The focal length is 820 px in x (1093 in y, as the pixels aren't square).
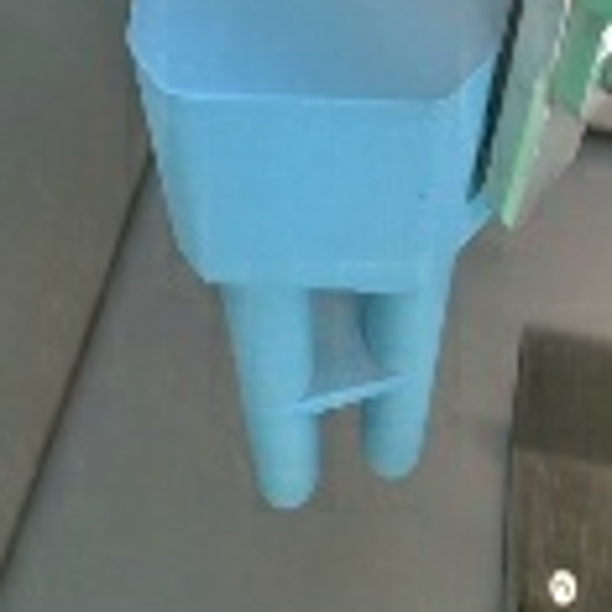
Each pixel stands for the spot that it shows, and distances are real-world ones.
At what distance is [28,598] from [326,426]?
0.138 m

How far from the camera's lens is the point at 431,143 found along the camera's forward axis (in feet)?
0.456

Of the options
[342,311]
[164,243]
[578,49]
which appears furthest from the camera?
[164,243]

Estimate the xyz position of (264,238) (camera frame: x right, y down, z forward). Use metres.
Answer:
(-0.008, -0.010, 0.158)

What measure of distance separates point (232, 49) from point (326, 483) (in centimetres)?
25.7

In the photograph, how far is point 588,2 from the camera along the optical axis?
117mm

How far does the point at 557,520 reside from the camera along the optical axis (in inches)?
13.74

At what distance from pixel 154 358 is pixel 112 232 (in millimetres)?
60

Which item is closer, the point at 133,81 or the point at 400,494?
the point at 400,494

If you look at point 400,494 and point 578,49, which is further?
point 400,494

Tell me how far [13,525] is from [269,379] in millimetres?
201

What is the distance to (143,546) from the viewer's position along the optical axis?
364mm

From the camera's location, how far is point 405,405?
0.775ft

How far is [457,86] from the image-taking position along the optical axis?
133mm

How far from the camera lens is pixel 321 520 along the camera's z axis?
363mm

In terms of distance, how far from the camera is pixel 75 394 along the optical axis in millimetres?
398

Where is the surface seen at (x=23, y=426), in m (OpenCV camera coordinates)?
(-0.126, 0.040, 0.375)

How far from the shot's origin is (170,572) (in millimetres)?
359

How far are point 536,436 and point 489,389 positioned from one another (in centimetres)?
3.1

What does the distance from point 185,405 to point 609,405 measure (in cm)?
19.0

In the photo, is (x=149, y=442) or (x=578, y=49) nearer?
(x=578, y=49)

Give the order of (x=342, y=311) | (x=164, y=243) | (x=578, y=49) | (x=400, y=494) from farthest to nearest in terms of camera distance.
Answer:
1. (x=164, y=243)
2. (x=400, y=494)
3. (x=342, y=311)
4. (x=578, y=49)

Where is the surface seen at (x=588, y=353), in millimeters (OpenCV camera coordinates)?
(120, 14, 348)
